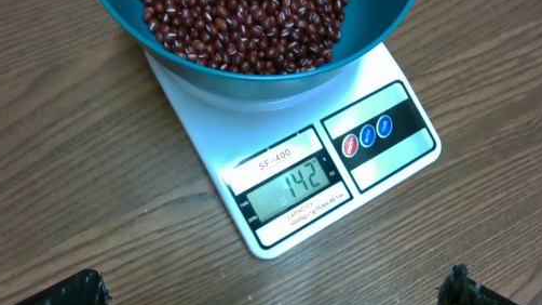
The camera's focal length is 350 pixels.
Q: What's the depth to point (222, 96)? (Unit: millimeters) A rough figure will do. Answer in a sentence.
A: From the viewpoint of this photo, point (222, 96) is 197mm away.
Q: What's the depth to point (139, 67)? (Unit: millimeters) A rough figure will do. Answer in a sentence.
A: From the viewpoint of this photo, point (139, 67) is 255mm away.
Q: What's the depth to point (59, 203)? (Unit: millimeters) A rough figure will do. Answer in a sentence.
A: From the viewpoint of this photo, point (59, 203) is 225mm away.
